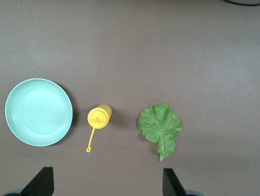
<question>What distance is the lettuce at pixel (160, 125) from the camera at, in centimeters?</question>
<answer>about 55.2 cm</answer>
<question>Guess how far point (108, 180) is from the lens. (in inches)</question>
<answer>about 22.4 in</answer>
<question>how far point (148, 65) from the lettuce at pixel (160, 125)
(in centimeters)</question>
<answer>about 17.9 cm</answer>
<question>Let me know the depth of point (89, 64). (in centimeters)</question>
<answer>about 54.6 cm</answer>
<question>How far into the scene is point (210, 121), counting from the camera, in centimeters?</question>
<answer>about 56.2 cm</answer>
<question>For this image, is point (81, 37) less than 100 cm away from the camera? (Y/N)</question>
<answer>Y</answer>
